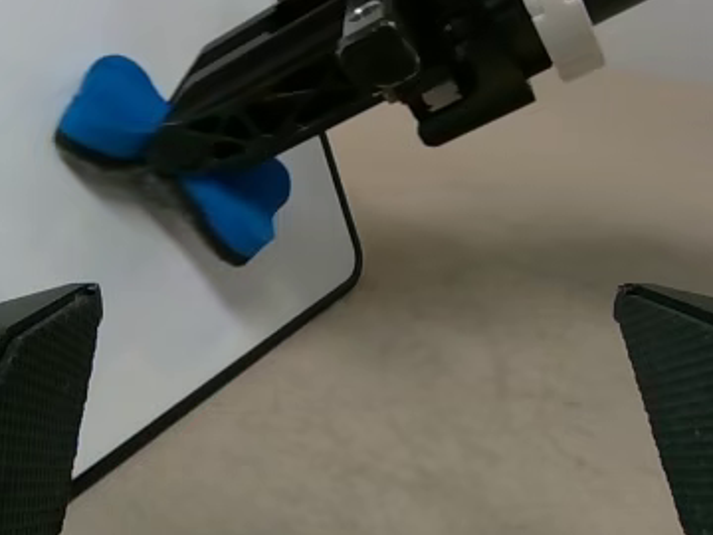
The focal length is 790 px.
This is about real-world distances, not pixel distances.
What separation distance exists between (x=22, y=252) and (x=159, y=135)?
0.155 ft

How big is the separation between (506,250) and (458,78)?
4.85 inches

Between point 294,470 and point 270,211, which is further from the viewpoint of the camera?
point 270,211

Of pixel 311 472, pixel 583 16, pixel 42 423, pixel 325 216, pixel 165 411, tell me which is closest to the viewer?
pixel 42 423

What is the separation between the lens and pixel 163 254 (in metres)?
0.232

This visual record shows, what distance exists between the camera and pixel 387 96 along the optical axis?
0.618ft

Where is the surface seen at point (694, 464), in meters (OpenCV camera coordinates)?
(0.037, 0.022, 0.091)

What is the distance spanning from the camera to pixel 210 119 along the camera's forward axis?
0.194 m

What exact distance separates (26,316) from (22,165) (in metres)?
0.134

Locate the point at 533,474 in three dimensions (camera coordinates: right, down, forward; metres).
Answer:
(0.043, 0.051, 0.198)

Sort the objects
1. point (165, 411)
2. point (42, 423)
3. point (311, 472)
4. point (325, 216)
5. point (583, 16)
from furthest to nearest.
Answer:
point (325, 216) > point (165, 411) > point (311, 472) > point (583, 16) > point (42, 423)

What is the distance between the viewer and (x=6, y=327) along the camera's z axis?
0.249 feet

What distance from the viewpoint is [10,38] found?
0.658 ft

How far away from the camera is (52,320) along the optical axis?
3.28 inches

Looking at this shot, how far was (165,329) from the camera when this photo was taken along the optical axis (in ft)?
0.754

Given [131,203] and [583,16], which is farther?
[131,203]

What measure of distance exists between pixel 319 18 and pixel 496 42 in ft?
0.132

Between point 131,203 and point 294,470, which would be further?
point 131,203

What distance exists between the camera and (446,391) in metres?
0.226

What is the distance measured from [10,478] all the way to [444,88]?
142 mm

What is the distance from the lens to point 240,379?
0.228 metres

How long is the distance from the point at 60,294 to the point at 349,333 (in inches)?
6.37

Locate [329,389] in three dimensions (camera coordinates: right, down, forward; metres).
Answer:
(-0.008, 0.035, 0.225)
